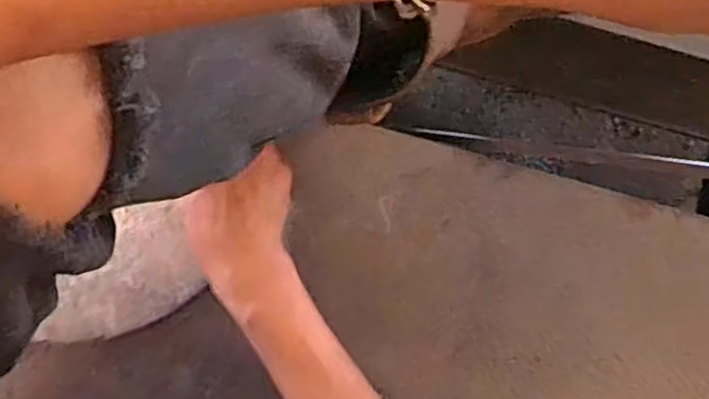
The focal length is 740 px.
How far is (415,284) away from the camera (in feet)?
2.024

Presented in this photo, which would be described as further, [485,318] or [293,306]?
[485,318]

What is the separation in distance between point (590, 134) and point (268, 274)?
0.802 metres

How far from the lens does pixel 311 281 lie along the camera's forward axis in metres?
0.620

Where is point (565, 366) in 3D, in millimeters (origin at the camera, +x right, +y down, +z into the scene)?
(177, 140, 611)

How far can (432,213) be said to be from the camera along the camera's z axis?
615mm

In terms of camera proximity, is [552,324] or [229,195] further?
[552,324]

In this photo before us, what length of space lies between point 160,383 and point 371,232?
8.08 inches

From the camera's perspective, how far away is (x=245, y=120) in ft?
1.107

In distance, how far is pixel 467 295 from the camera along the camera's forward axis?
2.021ft

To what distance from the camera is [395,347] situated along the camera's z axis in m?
0.618

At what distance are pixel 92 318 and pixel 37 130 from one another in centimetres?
41.7

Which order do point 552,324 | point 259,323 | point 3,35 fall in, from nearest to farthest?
point 3,35
point 259,323
point 552,324

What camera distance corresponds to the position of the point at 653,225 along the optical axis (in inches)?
23.41

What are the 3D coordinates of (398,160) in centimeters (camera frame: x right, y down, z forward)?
(3.7, -3.2, 60.9)

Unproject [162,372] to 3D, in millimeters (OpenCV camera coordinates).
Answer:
(-152, 138, 616)

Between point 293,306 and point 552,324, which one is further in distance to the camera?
point 552,324

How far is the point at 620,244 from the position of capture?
600mm

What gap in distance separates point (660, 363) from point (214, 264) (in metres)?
0.370

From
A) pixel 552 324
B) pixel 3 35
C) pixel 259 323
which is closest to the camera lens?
pixel 3 35

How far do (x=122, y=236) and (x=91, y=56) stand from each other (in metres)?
0.394

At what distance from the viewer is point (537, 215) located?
0.611 meters

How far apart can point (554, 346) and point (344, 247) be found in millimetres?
194
